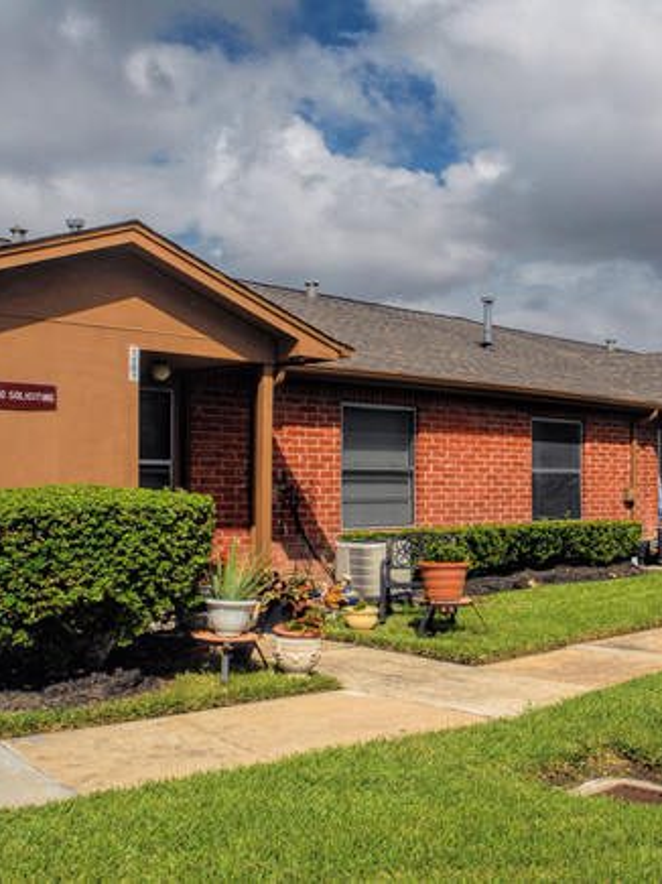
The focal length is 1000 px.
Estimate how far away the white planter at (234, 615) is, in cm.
812.5
